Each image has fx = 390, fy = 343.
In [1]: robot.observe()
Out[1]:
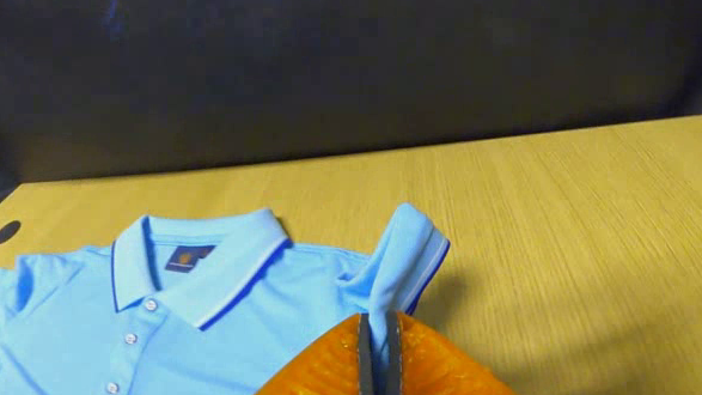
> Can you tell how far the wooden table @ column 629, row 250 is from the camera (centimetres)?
20.9cm
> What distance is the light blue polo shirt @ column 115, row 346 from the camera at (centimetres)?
21.8cm
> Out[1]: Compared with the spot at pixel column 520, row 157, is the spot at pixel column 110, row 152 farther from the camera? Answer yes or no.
yes
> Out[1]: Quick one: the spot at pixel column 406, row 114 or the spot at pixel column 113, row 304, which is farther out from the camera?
the spot at pixel column 406, row 114
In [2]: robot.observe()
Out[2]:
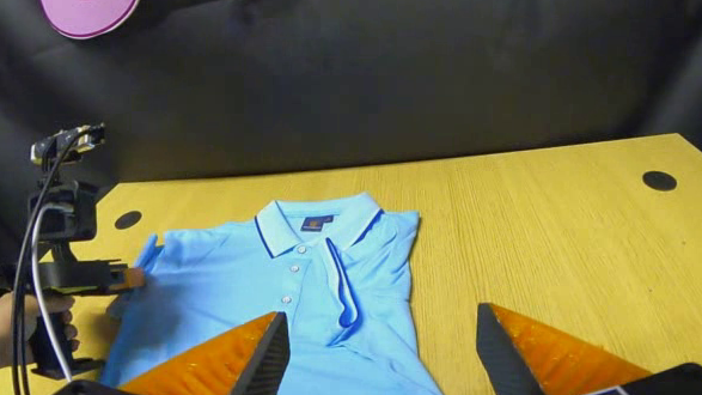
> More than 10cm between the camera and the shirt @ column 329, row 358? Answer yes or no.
yes
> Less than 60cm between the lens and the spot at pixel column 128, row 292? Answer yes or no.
yes
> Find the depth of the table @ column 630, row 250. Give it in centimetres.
34.6cm
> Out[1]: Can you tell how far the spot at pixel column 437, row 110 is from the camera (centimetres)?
34.0cm
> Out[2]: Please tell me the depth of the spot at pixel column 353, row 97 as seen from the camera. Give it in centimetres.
53.9cm
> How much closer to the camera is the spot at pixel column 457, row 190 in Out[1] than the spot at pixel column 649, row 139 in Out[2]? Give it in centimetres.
21.4cm
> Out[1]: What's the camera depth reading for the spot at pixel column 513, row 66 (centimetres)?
30.1cm
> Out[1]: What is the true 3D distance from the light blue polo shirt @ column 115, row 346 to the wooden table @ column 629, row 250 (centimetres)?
36.7cm
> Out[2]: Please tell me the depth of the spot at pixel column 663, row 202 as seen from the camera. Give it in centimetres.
38.7cm
